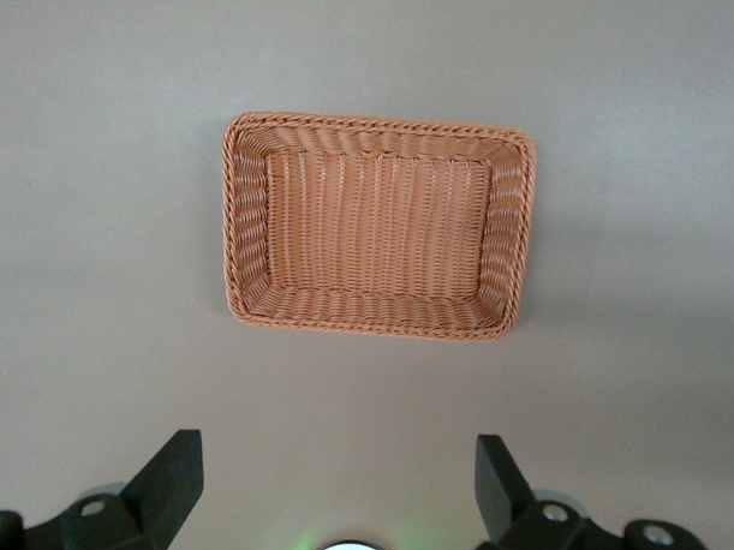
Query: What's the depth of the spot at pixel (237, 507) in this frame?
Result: around 0.694 m
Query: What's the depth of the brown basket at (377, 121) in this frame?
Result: around 0.502 m
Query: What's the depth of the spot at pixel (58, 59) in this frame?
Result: around 0.557 m
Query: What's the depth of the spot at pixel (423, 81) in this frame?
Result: around 0.551 m
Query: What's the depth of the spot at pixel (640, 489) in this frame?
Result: around 0.667 m
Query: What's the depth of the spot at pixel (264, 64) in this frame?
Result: around 0.552 m
